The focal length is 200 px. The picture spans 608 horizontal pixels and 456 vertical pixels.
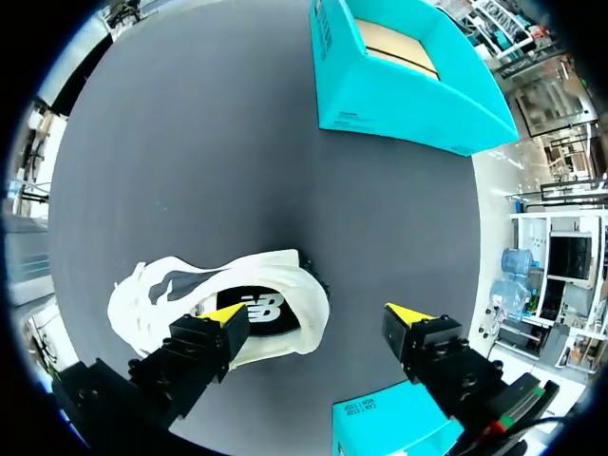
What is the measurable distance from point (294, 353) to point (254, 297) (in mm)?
112

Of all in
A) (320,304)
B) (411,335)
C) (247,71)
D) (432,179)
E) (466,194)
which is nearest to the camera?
(411,335)

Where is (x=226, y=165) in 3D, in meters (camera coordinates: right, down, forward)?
(-0.109, -0.082, 0.213)

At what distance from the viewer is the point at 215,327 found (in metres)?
0.070

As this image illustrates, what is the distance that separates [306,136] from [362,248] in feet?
0.525

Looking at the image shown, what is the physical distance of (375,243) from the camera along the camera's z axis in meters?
0.253

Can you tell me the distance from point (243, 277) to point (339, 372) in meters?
0.220

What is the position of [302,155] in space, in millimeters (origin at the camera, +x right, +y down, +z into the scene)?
(-18, -97, 232)

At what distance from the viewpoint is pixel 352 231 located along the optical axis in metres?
0.246

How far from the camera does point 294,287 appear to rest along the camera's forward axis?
14.2cm

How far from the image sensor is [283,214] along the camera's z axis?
0.748ft

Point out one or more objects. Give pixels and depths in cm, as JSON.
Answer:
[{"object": "dark insole", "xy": [259, 308], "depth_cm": 18.4}]

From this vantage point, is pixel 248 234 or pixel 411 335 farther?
pixel 248 234

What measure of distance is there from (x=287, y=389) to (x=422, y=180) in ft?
1.244

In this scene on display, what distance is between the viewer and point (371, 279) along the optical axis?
0.253 meters

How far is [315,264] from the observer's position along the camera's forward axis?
236mm

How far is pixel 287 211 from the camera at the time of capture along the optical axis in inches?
9.01
